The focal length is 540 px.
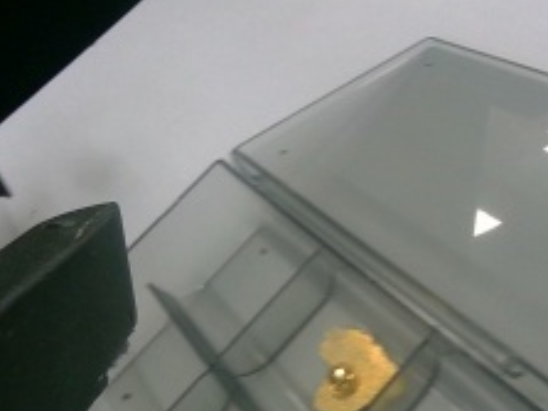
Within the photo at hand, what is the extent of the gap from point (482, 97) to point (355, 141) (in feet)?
0.212

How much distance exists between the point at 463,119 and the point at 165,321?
168 mm

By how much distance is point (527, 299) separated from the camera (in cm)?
17.7

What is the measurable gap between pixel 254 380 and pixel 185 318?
4.8 cm

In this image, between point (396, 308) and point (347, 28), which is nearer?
point (396, 308)

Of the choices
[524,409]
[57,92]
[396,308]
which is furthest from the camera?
[57,92]

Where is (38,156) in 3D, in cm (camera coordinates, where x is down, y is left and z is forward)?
(-3.6, 17.0, 42.1)

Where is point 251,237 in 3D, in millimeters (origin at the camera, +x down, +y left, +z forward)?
(16, 10, 263)

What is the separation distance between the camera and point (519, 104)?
0.226m

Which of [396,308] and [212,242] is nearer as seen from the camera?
[396,308]

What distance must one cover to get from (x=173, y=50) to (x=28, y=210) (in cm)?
15.2

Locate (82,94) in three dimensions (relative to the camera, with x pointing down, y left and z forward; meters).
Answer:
(-0.086, 0.147, 0.447)

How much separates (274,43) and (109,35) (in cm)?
19.7

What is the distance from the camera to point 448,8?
28.9cm

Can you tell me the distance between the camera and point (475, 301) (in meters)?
0.186

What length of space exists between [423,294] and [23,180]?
31.9cm

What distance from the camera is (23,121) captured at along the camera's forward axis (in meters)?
0.468

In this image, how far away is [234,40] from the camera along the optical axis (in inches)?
15.01

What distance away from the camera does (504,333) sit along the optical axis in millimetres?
174

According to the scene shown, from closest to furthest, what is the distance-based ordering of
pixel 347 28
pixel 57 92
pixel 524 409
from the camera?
pixel 524 409
pixel 347 28
pixel 57 92

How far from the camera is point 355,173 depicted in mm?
253

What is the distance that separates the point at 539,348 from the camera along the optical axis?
0.543 ft

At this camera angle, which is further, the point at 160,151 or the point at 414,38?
the point at 160,151
